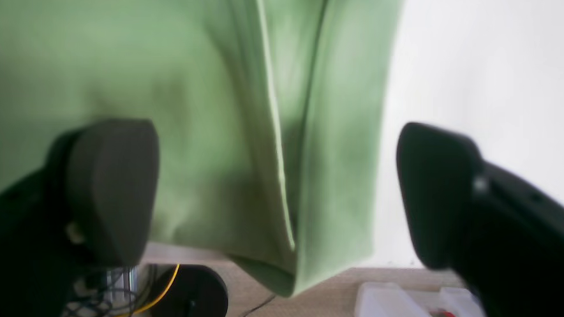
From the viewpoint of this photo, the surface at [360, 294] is 1.027 metres away.
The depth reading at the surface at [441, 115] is 0.176 metres.
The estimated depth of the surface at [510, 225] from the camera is 0.062 metres.
